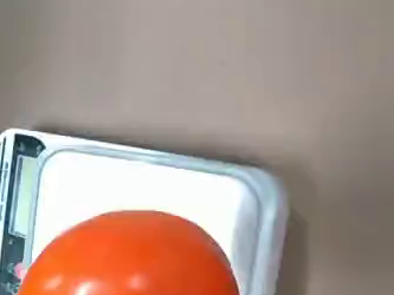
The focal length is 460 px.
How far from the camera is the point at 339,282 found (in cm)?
24.6

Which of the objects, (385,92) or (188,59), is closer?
(385,92)

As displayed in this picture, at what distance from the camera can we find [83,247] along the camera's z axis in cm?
12.1

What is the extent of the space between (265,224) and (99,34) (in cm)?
16.5

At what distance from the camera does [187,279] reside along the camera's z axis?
11.9 centimetres

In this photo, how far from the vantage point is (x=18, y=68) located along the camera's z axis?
32.6 centimetres

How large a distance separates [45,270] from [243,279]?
0.141m

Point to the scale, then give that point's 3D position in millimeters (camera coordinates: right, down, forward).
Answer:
(145, 178), at (-29, 18, 254)

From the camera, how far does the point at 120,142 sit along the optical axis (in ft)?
0.970

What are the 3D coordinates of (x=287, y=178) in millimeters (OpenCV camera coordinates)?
(50, 18, 258)

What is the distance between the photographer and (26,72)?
32.4cm

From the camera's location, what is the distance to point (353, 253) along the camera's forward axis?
0.245 m

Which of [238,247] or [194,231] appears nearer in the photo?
[194,231]

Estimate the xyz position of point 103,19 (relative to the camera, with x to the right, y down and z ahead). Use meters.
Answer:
(-0.061, -0.083, 0.303)

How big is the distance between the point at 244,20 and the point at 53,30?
133 millimetres

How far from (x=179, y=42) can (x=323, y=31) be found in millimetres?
84

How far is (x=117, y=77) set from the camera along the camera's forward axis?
0.298 m

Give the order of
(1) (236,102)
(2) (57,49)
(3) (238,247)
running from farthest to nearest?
(2) (57,49), (1) (236,102), (3) (238,247)
